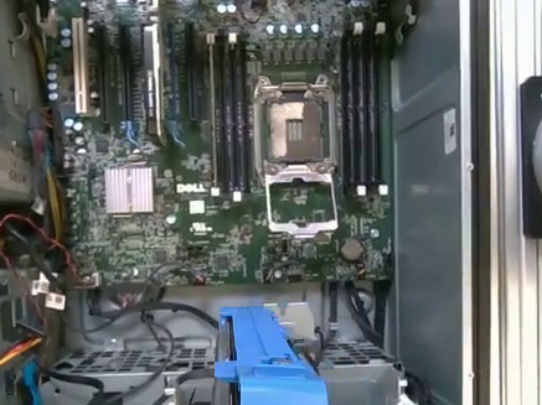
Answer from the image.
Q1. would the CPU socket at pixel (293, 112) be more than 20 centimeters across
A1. no

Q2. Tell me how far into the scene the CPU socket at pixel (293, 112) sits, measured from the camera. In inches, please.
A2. approx. 18.0 inches

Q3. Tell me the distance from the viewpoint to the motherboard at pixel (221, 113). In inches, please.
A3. approx. 17.9 inches

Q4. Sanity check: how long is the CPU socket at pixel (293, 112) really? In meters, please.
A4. approx. 0.147 meters

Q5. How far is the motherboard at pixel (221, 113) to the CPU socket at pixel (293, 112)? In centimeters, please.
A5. approx. 6.8 centimeters

